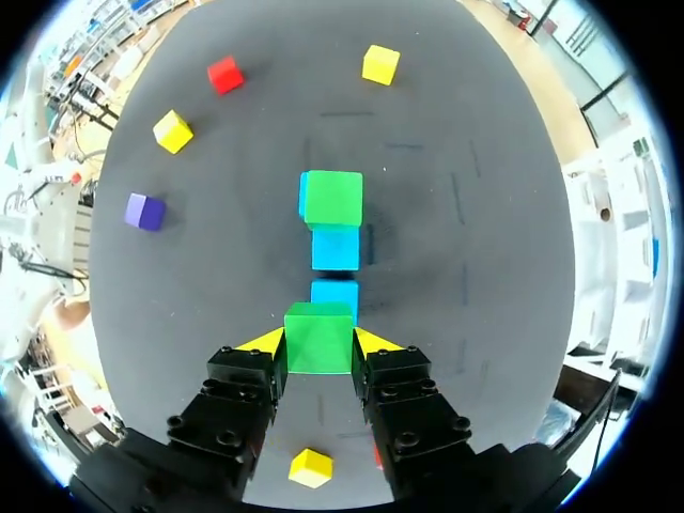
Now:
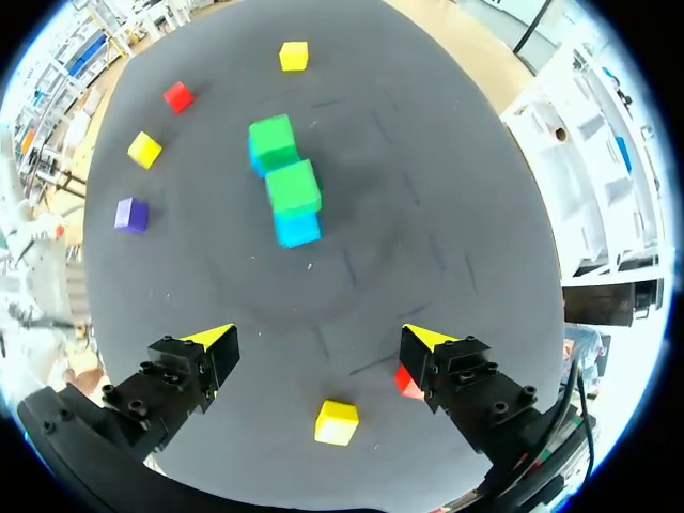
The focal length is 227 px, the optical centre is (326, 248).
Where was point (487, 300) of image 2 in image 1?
[486, 401]
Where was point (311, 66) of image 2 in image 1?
[395, 83]
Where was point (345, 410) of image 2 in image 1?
[322, 462]
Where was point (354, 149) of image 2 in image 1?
[421, 215]
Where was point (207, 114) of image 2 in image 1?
[255, 108]
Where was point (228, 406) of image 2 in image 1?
hidden
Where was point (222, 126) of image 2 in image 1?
[270, 130]
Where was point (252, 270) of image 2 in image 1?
[268, 325]
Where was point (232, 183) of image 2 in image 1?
[266, 214]
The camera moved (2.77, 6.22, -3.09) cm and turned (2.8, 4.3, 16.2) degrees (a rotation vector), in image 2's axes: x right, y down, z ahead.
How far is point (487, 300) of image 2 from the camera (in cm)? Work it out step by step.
Match in image 1: (486, 401)
Lens distortion: too large to triangulate
Depth ≈ 19.1 cm
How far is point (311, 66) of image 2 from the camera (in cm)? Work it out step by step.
Match in image 1: (395, 83)
Lens distortion: too large to triangulate
Depth ≈ 22.8 cm
